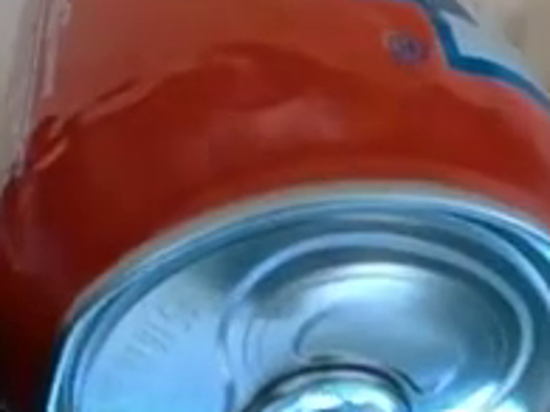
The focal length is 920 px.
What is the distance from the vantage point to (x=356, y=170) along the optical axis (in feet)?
0.229

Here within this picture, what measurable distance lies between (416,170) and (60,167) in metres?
0.029

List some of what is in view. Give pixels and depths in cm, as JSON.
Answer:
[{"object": "orange can", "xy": [294, 246], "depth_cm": 7.1}]

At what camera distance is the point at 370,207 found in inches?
2.77

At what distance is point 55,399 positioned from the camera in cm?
7.5

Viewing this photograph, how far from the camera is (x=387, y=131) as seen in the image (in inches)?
2.83

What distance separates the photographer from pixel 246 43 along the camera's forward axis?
0.076m

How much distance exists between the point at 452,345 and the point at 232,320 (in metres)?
0.020

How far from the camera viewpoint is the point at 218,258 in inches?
2.78

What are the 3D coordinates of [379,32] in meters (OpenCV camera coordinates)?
(0.009, -0.015, 0.079)

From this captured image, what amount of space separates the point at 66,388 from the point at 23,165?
0.064 ft

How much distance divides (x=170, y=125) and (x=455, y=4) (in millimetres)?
34

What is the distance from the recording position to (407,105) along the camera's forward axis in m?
0.074

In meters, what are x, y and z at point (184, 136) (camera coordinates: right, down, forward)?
(-0.007, -0.005, 0.071)

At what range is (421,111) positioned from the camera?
0.074 m
